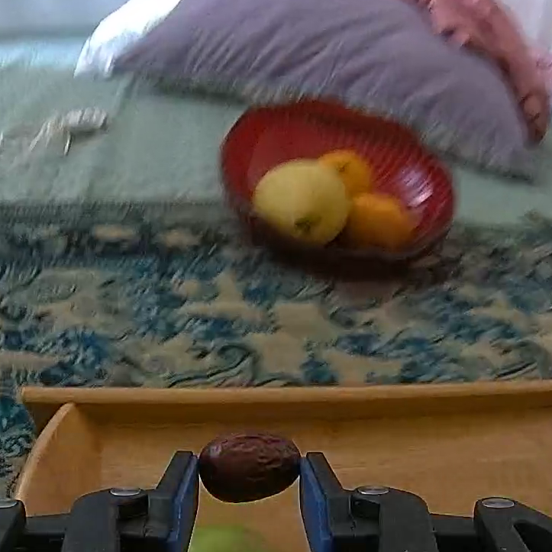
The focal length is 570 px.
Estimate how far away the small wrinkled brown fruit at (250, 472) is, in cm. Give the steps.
Actual span ≈ 1.9 cm
Endpoints: (250, 433), (250, 501)
Span in pixels = 501 − 433 = 68 px
Distance from the camera = focal length × actual span / span in pixels = 570 × 1.9 / 68 = 15.9 cm
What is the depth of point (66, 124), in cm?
68.2
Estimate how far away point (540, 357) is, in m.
0.401
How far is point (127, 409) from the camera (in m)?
0.292
